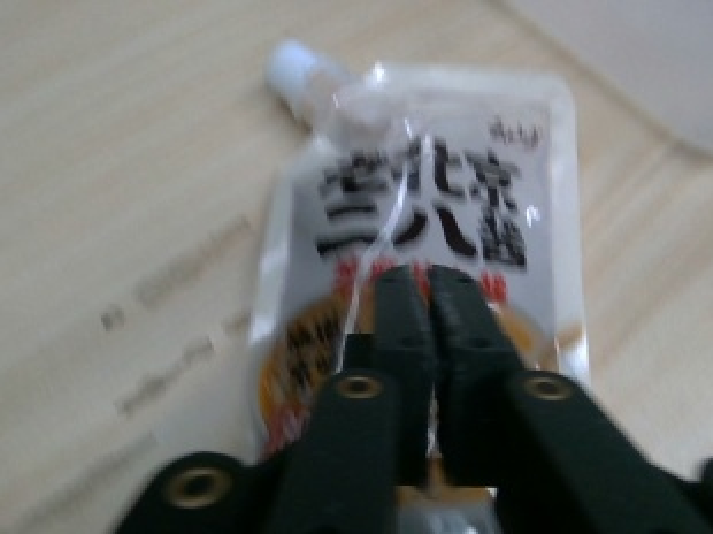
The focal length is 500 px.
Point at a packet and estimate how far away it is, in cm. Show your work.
Location: (428, 180)
Edge pixels: (263, 250), (577, 232)
Span in pixels = √((577 − 263)² + (250 − 232)²) = 315 px
Real span ≈ 9.6 cm
Depth = focal length × real span / span in pixels = 500 × 9.6 / 315 = 15.2 cm
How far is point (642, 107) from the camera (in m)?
0.172
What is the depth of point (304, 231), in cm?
14.6
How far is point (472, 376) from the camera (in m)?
0.075
